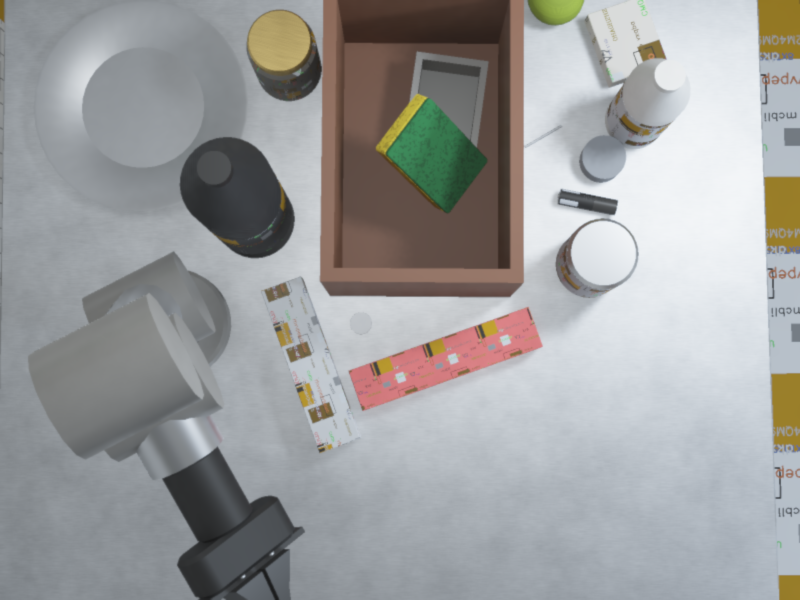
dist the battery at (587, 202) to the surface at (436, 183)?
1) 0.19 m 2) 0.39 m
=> 1
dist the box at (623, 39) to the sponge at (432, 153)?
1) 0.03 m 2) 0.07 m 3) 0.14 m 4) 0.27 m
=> 4
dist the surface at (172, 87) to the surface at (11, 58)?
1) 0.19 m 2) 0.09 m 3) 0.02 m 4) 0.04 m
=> 1
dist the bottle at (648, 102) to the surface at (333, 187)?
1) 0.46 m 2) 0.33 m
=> 2
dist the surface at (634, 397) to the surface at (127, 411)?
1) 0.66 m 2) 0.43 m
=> 1
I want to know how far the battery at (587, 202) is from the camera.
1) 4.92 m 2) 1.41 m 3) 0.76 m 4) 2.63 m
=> 2
